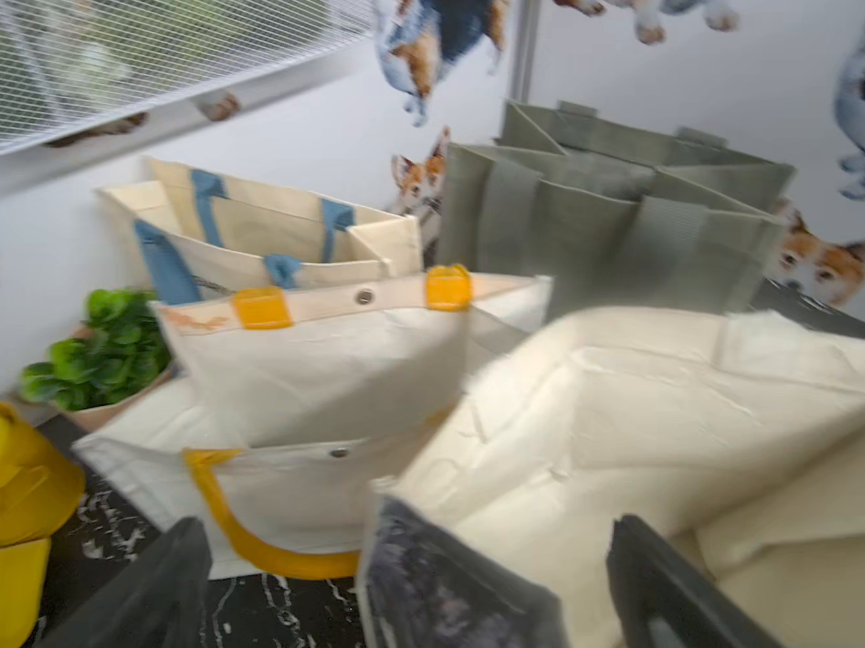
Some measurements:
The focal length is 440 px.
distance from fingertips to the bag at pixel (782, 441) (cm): 29.9
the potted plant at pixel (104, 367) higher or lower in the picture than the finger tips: higher
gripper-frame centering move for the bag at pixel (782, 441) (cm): right 23.4, down 11.7
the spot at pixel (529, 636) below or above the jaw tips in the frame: below
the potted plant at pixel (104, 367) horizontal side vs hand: left
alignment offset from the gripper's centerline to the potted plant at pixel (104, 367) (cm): left 28.8, down 15.8
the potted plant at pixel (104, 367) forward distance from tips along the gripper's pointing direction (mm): 276
